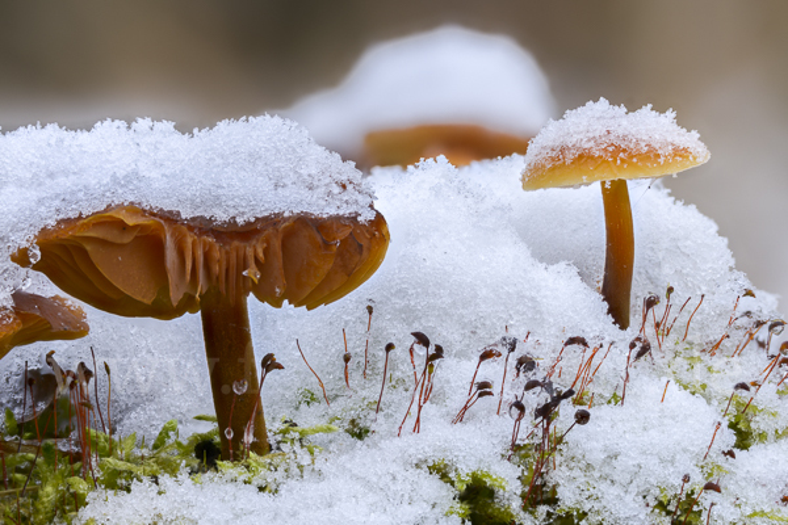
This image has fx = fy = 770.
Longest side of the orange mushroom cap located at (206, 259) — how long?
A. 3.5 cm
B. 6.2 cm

A

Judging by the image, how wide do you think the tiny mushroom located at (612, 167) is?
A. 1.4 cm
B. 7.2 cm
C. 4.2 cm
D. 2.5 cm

D

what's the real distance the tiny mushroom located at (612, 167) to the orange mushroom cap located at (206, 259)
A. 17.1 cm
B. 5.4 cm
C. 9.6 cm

B

